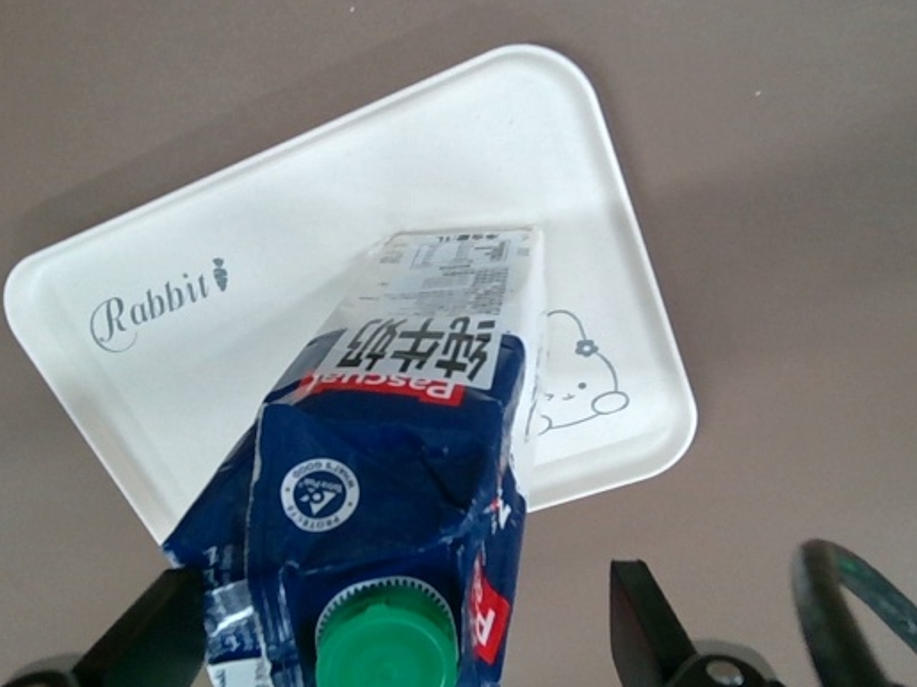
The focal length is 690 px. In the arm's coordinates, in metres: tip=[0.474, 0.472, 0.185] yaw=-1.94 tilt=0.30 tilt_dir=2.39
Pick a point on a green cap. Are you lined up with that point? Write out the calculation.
Green cap: at (387, 664)
Going straight down, the gripper lands at: (407, 573)
Gap right in the picture ≈ 0.003 m
Gap up in the picture ≈ 0.013 m (measured in the arm's xy plane; from this camera angle, the point appears below the landing spot)
Picture right, in the arm's axes = (cos(yaw), sin(yaw)) = (cos(-1.94), sin(-1.94)) = (-0.361, -0.933)
Picture up, in the arm's axes = (-sin(yaw), cos(yaw)) = (0.933, -0.361)
Move = gap right × picture right + gap up × picture up = 0.003 × (-0.361, -0.933) + 0.013 × (0.933, -0.361) = (0.011, -0.007) m
New position = tip + move = (0.474, 0.472) + (0.011, -0.007) = (0.485, 0.465) m
Distance to move = √(0.011² + (-0.007)²) = 0.013 m
Lined up (within 0.02 m)? 0.013 < 0.02, so yes
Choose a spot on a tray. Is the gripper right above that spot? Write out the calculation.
Tray: at (237, 266)
Going straight down, the gripper lands at: (407, 573)
Gap right in the picture ≈ -0.112 m
Gap up in the picture ≈ 0.017 m
Picture right, in the arm's axes = (cos(yaw), sin(yaw)) = (cos(-1.94), sin(-1.94)) = (-0.361, -0.933)
Picture up, in the arm's axes = (-sin(yaw), cos(yaw)) = (0.933, -0.361)
Move = gap right × picture right + gap up × picture up = -0.112 × (-0.361, -0.933) + 0.017 × (0.933, -0.361) = (0.056, 0.098) m
New position = tip + move = (0.474, 0.472) + (0.056, 0.098) = (0.530, 0.570) m
Distance to move = √(0.056² + 0.098²) = 0.113 m
Lined up (within 0.02 m)? 0.113 ≥ 0.02, so no
